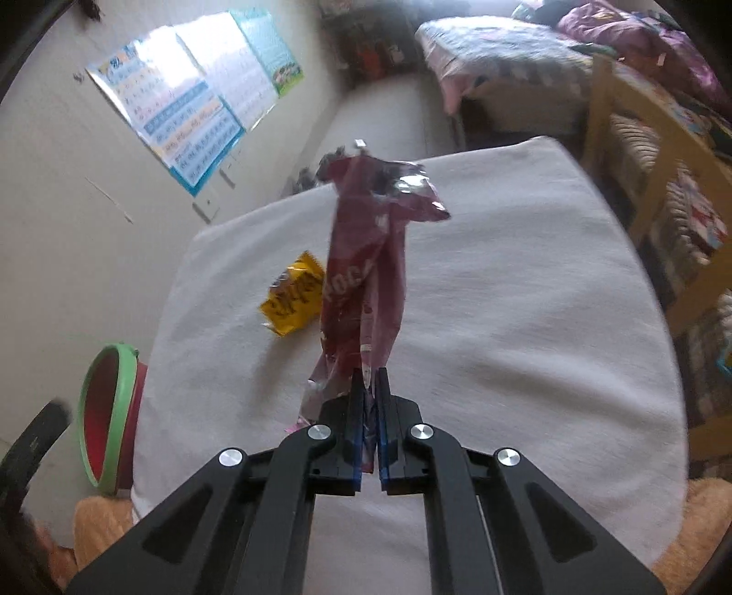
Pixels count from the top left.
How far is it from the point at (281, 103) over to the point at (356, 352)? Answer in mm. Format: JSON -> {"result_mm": 1421}
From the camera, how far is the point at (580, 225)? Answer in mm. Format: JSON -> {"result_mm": 183}
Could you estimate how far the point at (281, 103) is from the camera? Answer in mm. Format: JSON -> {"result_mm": 1039}
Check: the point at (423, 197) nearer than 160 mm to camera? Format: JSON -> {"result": true}
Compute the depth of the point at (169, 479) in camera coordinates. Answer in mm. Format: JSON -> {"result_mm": 195}
